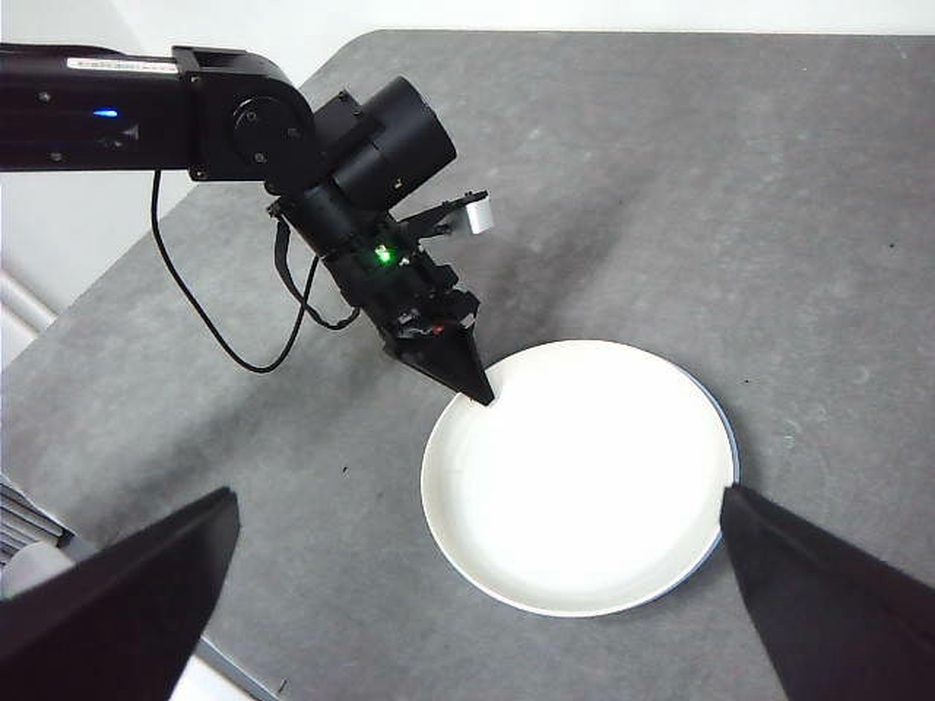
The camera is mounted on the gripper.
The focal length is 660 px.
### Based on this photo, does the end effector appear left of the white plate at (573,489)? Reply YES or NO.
YES

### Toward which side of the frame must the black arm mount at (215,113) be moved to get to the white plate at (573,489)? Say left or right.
right

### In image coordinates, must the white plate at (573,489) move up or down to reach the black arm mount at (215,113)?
up

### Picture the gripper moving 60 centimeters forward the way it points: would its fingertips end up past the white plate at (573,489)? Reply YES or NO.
YES

